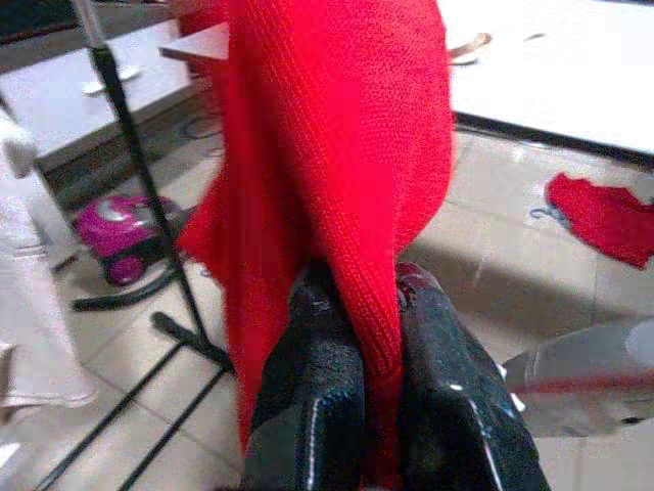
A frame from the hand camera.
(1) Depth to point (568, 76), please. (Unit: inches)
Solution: 22.5 inches
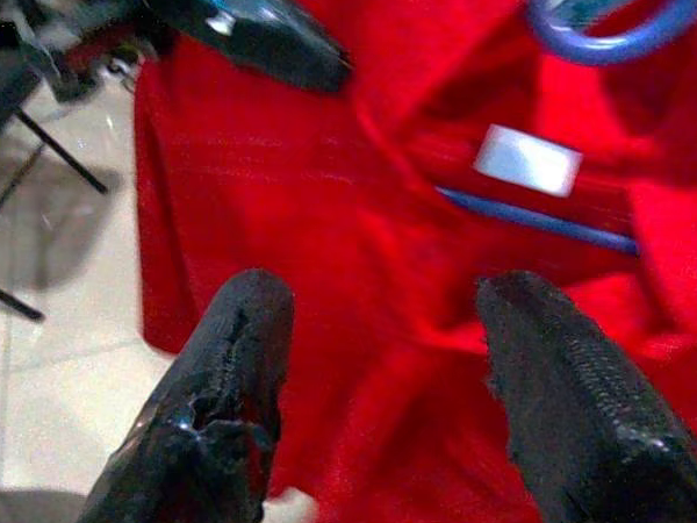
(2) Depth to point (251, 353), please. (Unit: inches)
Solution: 2.8 inches
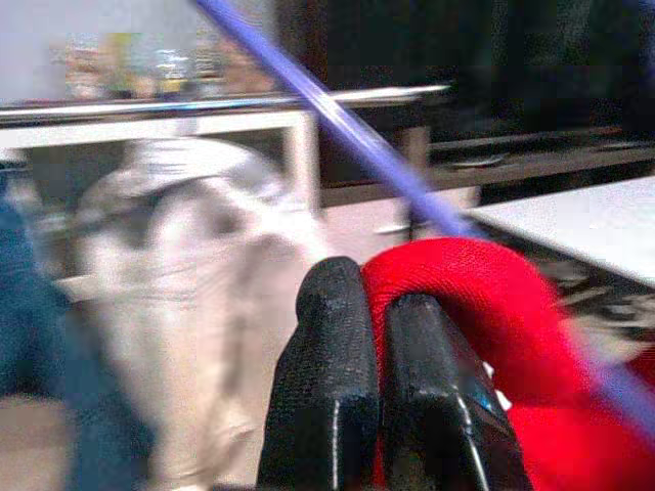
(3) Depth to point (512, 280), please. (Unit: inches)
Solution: 3.2 inches
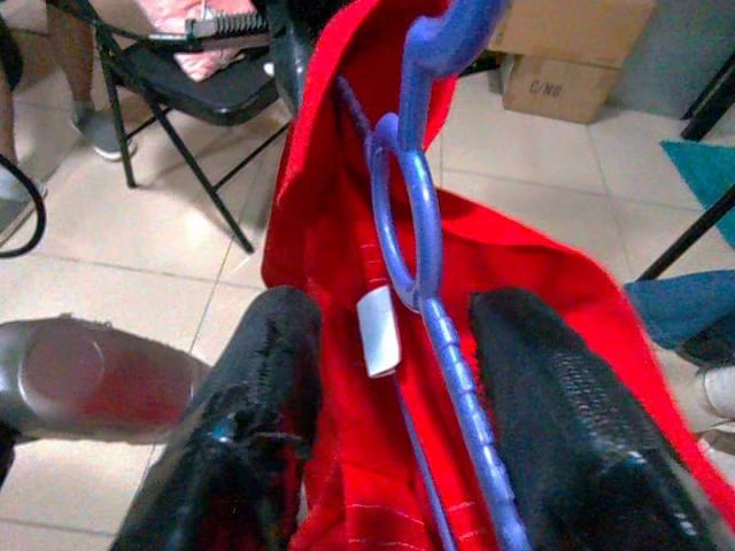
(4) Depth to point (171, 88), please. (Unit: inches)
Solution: 35.9 inches
